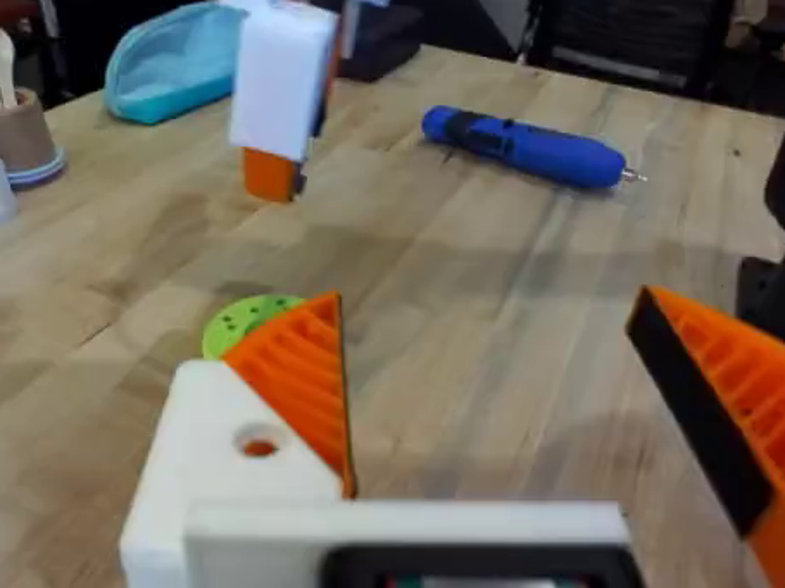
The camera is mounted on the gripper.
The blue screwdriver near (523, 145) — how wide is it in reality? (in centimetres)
5 cm

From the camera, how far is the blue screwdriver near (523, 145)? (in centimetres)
61 cm

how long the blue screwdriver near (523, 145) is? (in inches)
9 in

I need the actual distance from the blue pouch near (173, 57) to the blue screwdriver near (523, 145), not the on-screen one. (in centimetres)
38 cm

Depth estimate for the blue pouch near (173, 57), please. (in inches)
27 in

